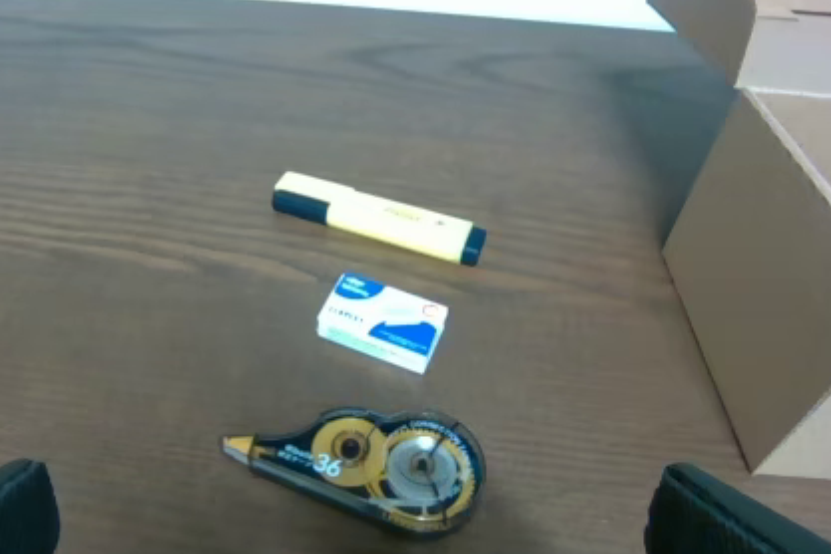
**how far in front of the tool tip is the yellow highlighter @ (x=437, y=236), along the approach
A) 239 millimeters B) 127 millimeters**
A) 239 millimeters

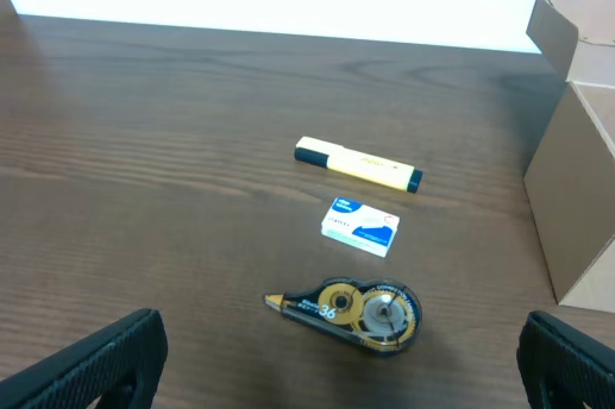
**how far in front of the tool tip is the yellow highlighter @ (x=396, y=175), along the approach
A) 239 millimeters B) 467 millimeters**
A) 239 millimeters

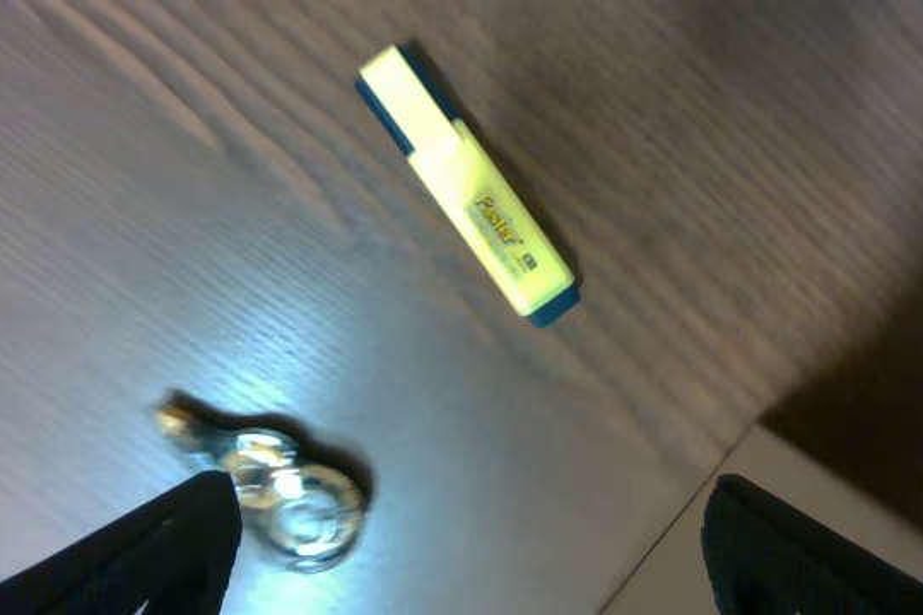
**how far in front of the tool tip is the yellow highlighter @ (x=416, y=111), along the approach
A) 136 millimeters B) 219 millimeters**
A) 136 millimeters

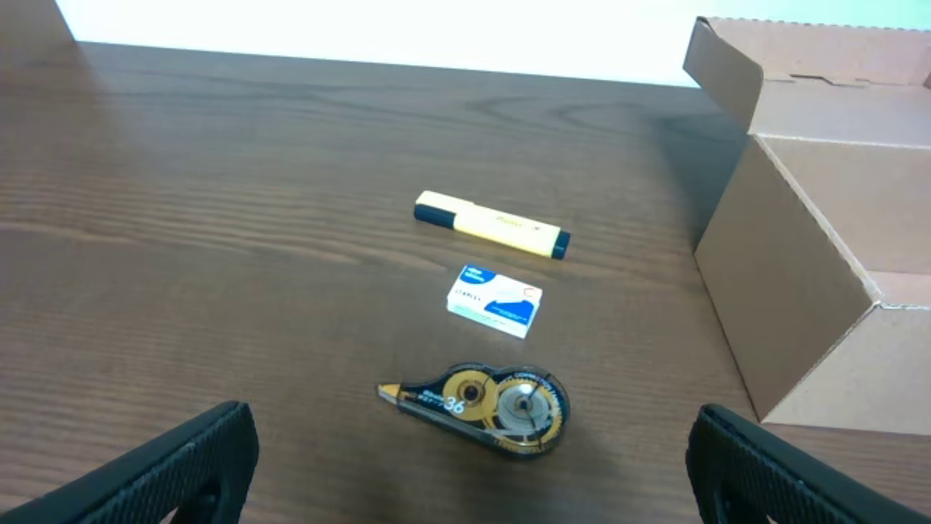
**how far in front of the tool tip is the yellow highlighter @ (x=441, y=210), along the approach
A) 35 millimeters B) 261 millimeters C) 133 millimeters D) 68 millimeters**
B) 261 millimeters

